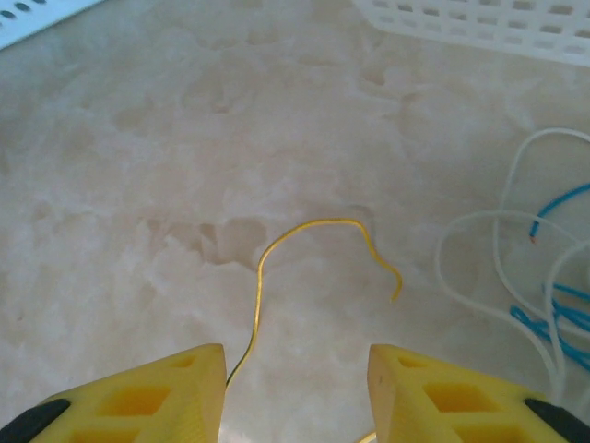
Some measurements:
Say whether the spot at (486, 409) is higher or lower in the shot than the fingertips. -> lower
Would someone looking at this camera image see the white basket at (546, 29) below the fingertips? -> nope
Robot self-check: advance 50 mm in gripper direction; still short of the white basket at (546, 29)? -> yep
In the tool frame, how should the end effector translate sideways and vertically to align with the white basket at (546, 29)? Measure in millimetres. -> 87 mm to the right, 79 mm up
